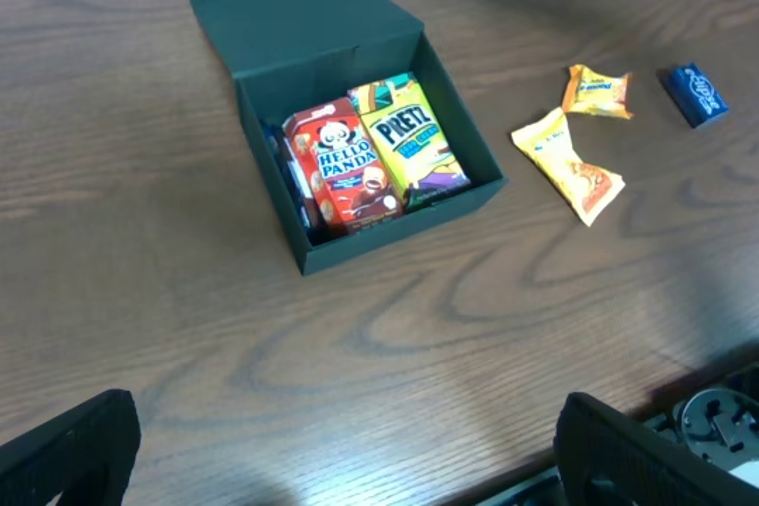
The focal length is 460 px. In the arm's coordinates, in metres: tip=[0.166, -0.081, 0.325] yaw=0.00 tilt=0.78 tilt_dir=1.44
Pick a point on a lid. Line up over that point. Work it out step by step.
Lid: at (266, 34)
Spot straight below the gripper: (293, 405)
Gap right in the image ≈ -0.044 m
Gap up in the image ≈ 0.350 m
Image right, in the arm's axes = (cos(yaw), sin(yaw)) = (cos(0.00), sin(0.00)) = (1.000, 0.000)
Image up, in the arm's axes = (-sin(yaw), cos(yaw)) = (0.000, 1.000)
Move = gap right × image right + gap up × image up = -0.044 × (1.000, 0.000) + 0.350 × (0.000, 1.000) = (-0.044, 0.350) m
Goal = tip + move = (0.166, -0.081) + (-0.044, 0.350) = (0.122, 0.269) m
Distance to move = √((-0.044)² + 0.350²) = 0.353 m
Already lined up (within 0.02 m)? 0.353 ≥ 0.02, so no
